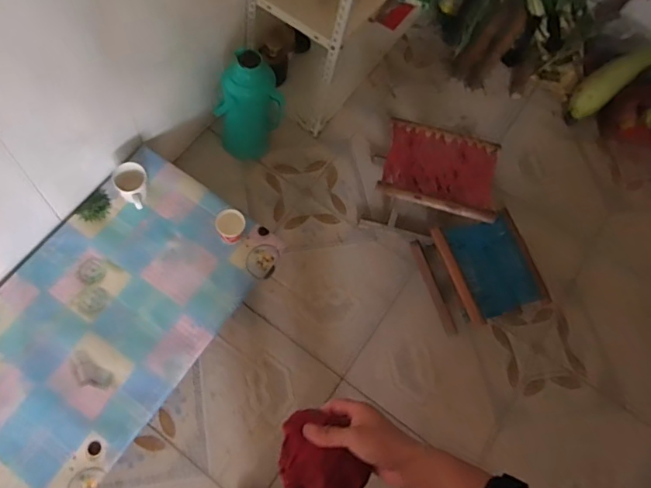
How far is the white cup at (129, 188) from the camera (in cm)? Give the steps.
Endpoints: (137, 162), (137, 209)
Real size ≈ 11.7 cm
Size in the image = 209 − 162 = 47 px
Focal length ≈ 500 px
Depth = focal length × real size ÷ size in the image = 500 × 11.7 ÷ 47 = 124.5 cm
